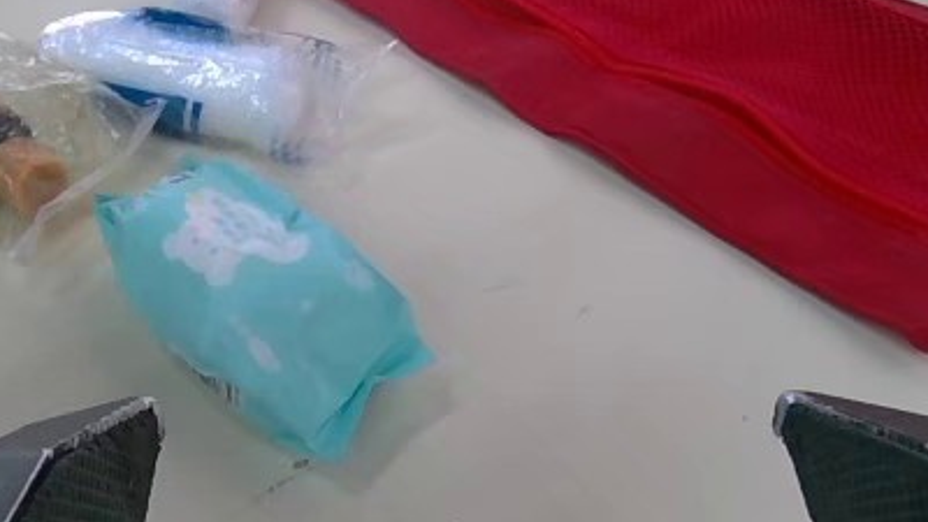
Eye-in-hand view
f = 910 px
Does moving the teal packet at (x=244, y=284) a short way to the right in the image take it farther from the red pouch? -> no
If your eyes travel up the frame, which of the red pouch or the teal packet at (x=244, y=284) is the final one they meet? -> the red pouch
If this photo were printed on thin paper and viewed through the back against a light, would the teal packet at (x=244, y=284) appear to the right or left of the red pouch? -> right
